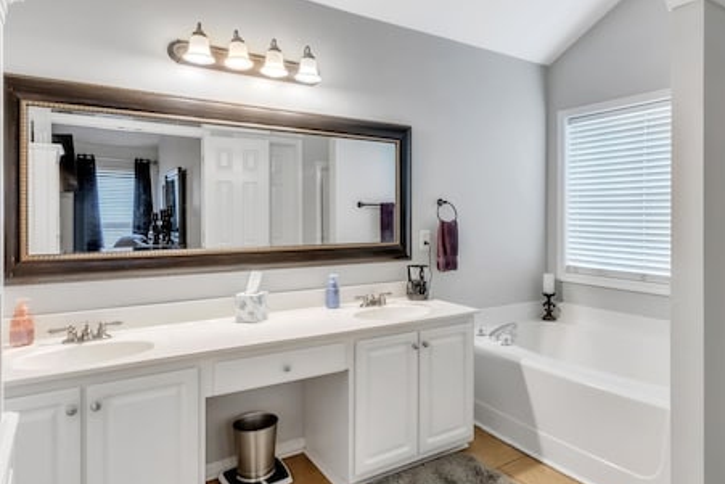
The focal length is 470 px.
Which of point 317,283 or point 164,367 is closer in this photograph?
point 164,367

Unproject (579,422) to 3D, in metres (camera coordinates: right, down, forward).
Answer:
(1.08, 0.89, 2.30)

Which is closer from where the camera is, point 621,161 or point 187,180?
point 187,180

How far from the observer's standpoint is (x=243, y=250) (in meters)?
2.50

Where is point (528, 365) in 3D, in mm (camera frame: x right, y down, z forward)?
(919, 679, 2568)

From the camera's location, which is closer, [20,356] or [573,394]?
[20,356]

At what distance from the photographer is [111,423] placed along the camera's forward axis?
1.74m

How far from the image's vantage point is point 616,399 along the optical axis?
6.95 ft

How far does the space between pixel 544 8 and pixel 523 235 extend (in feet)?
5.21

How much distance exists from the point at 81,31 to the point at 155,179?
0.68 m

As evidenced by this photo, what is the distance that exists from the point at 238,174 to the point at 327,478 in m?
1.59

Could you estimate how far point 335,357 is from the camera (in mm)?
2162

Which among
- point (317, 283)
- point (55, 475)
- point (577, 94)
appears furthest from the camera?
point (577, 94)

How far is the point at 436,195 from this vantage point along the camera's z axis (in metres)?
3.12

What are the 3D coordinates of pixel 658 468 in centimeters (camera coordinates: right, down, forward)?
(127, 97, 196)

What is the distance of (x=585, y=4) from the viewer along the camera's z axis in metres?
3.04

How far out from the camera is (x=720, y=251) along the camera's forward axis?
175 cm

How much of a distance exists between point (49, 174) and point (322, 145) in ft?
4.20

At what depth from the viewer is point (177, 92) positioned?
2.31 meters

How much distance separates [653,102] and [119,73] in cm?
307

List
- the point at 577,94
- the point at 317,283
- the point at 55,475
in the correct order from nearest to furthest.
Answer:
1. the point at 55,475
2. the point at 317,283
3. the point at 577,94

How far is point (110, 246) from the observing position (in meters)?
2.21

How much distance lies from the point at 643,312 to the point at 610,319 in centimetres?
24
